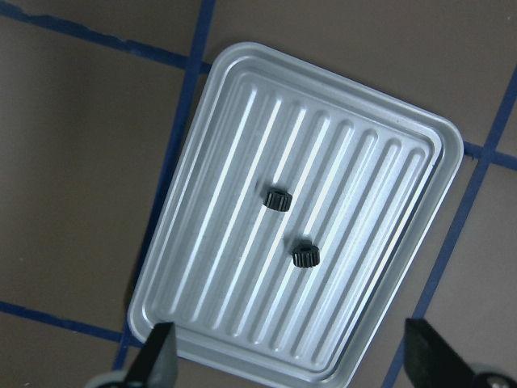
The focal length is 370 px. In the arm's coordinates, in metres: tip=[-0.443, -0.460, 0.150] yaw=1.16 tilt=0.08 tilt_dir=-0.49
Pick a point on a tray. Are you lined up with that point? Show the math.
Tray: pixel (355, 146)
Going straight down, the gripper lands at: (276, 235)
Error right in the picture ≈ 0.062 m
Error up in the picture ≈ 0.071 m
Picture right, in the arm's axes = (cos(yaw), sin(yaw)) = (cos(1.16), sin(1.16)) = (0.399, 0.917)
Picture up, in the arm's axes = (-sin(yaw), cos(yaw)) = (-0.917, 0.399)
Move = error right × picture right + error up × picture up = 0.062 × (0.399, 0.917) + 0.071 × (-0.917, 0.399) = (-0.040, 0.085) m
Target = tip + move = (-0.443, -0.460) + (-0.040, 0.085) = (-0.483, -0.375) m
Length of the move = √((-0.040)² + 0.085²) = 0.094 m
Lined up (within 0.02 m)? 0.094 ≥ 0.02, so no
